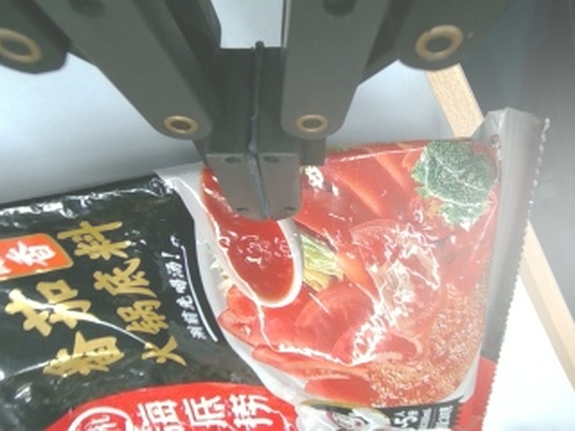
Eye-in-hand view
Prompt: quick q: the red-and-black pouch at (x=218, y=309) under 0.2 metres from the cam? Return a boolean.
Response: True

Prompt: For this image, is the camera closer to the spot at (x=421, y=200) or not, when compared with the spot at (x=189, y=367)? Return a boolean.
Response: True

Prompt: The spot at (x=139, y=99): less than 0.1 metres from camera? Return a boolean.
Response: True

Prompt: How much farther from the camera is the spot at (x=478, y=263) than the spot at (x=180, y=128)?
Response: 0.071 metres

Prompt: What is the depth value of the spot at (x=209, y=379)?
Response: 0.183 metres

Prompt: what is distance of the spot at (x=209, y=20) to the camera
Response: 0.074 metres

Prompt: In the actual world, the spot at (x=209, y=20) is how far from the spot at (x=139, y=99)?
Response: 0.023 metres

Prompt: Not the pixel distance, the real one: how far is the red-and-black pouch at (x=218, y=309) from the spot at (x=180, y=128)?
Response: 0.105 metres

